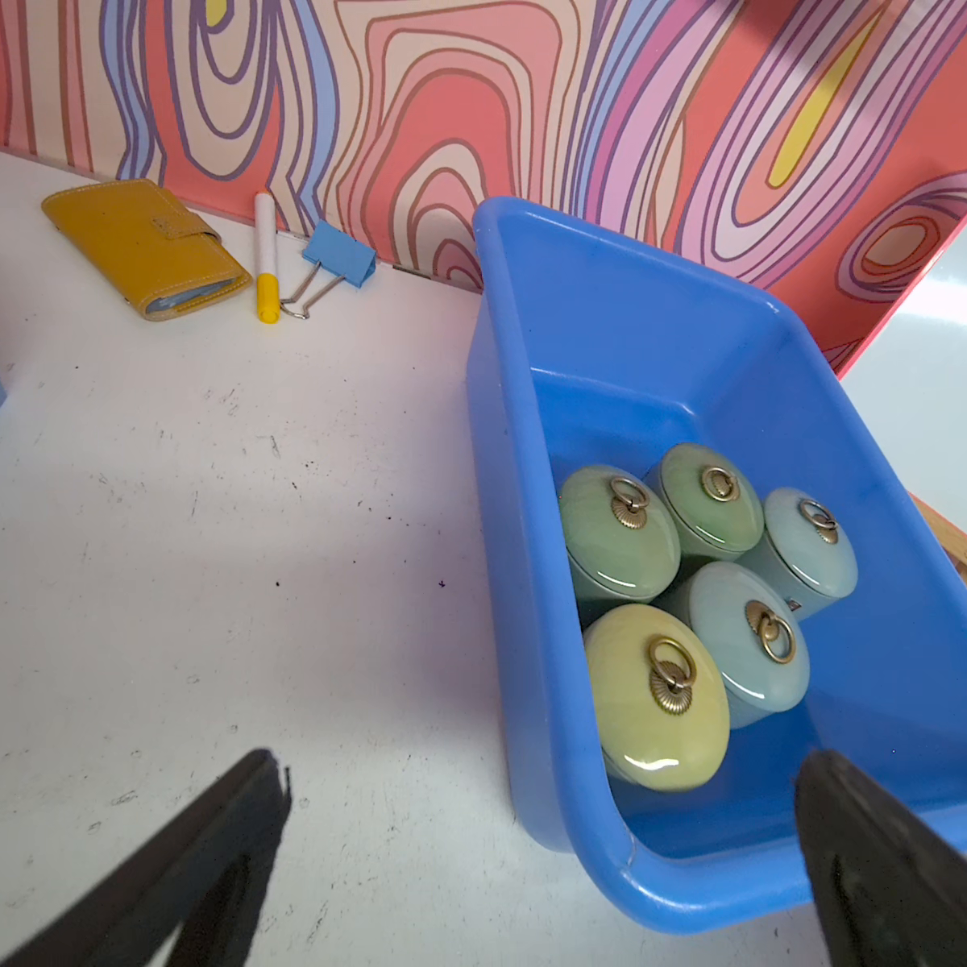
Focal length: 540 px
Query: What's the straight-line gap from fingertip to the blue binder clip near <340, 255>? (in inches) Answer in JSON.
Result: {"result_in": 17.5}
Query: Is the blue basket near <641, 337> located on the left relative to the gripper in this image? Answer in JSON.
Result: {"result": false}
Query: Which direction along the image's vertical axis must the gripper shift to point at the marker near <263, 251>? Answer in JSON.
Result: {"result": "up"}
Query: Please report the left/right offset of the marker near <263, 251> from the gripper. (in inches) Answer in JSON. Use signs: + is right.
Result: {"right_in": -8.3}
